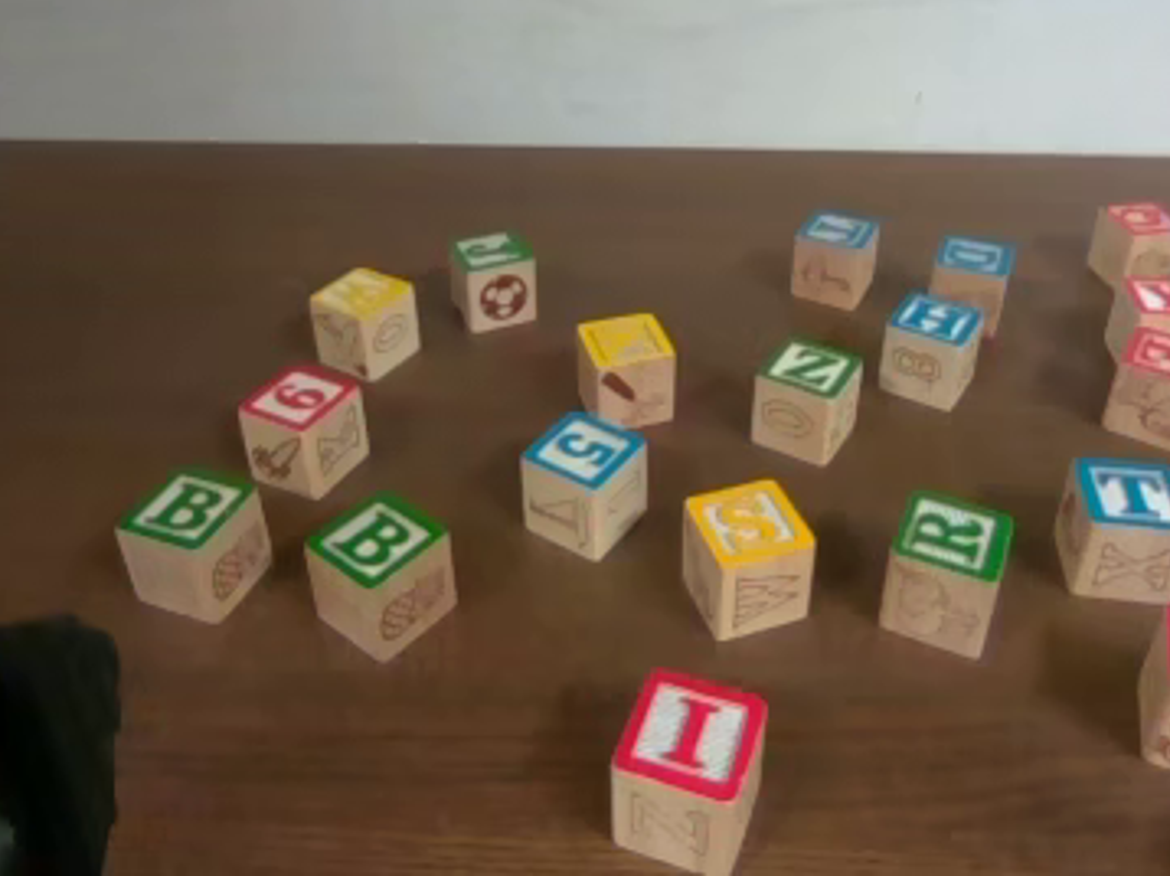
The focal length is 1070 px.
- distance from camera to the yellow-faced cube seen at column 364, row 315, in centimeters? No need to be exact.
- Approx. 42 centimeters
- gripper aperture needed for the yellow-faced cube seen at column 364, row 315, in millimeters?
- Approx. 41 millimeters
